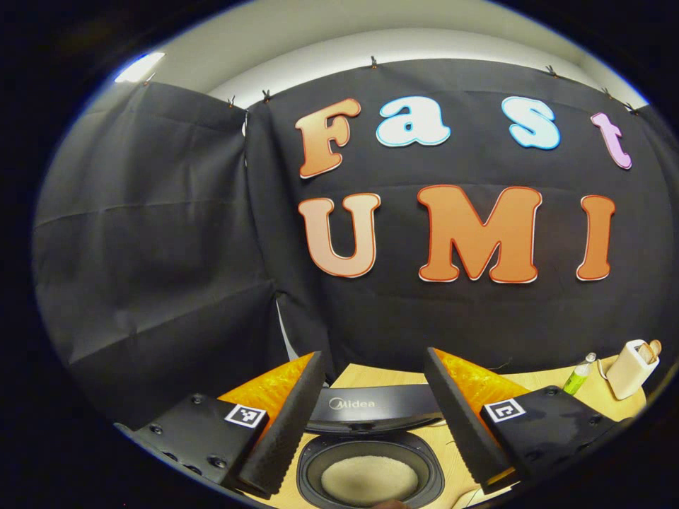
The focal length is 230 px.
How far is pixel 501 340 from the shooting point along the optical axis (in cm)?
52.2

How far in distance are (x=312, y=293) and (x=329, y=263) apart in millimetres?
242

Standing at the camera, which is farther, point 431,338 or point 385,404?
point 431,338

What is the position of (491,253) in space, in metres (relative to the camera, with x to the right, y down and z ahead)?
(0.405, -0.004, 0.503)

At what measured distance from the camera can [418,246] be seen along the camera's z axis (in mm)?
628

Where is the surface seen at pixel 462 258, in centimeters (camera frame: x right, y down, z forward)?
(33.7, 1.2, 55.2)

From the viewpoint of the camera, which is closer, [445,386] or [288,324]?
[445,386]

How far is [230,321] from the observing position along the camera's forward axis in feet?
2.509

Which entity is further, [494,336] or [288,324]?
[288,324]

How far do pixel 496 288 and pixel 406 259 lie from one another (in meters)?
0.290

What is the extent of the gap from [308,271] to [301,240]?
15.7 cm

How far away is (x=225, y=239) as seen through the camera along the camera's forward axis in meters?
0.821

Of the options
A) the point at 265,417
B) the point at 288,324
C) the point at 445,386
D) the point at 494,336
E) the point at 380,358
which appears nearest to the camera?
the point at 265,417

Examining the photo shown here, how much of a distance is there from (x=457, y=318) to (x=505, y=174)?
0.505m

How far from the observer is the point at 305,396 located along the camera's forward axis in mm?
97

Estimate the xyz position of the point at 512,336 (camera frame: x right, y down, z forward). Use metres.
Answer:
(0.524, 0.291, 0.500)

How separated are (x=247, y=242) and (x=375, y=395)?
905mm

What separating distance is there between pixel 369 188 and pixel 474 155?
0.349m

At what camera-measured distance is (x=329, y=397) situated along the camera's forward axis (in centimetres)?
15.7

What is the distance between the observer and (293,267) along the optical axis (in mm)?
979

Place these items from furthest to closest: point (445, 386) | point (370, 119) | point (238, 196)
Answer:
point (238, 196), point (370, 119), point (445, 386)

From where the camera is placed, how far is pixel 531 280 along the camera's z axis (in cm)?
45.1

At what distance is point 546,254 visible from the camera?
0.420m
